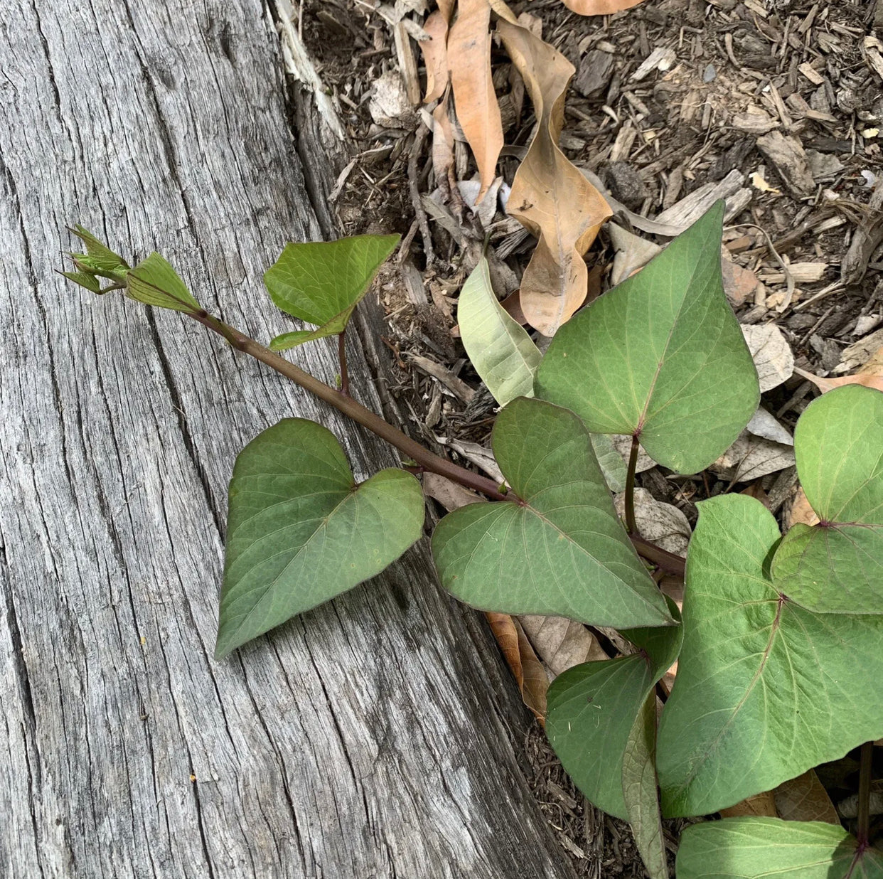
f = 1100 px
the curled dry leaf at (x=550, y=190) to the green leaf at (x=660, y=358) straight line: 12.2 centimeters.
measured distance the small twig at (x=416, y=192) to the spot at pixel (x=434, y=116): 3.8 centimeters.
real distance the spot at pixel (x=698, y=252) to the spot at pixel (x=521, y=685): 18.7 centimeters.
nearest pick (the curled dry leaf at (x=550, y=190), the green leaf at (x=660, y=358)): The green leaf.
